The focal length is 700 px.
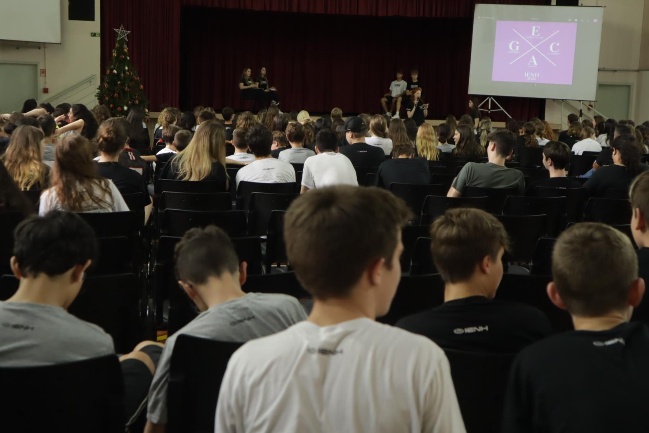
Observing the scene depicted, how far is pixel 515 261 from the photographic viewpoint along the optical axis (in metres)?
4.77

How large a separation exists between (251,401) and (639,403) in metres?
0.84

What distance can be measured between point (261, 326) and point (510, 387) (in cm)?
81

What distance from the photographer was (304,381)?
1324 mm

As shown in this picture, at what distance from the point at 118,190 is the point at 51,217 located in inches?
84.9

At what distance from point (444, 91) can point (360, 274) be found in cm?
1808

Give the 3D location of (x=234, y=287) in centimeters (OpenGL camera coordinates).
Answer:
(-30, -24, -234)

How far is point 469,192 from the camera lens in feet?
17.3

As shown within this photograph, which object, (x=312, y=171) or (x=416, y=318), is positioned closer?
(x=416, y=318)

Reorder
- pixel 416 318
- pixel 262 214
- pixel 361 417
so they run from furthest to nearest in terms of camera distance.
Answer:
pixel 262 214, pixel 416 318, pixel 361 417

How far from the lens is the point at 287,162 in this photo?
20.8 ft

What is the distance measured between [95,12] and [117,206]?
11.6 m

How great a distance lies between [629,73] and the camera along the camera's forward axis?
17.2m

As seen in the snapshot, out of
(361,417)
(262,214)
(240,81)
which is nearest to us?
(361,417)

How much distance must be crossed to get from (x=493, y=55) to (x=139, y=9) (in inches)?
304

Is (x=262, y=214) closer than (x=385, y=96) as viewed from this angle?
Yes

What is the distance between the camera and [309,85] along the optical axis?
60.6ft

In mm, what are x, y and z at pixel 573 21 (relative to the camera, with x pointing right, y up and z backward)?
(5342, 4184, -15035)

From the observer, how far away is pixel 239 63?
1788 cm

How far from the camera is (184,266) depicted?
7.68 ft

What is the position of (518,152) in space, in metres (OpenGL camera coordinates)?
(2.60, 0.85, -9.40)

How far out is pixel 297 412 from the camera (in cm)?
133
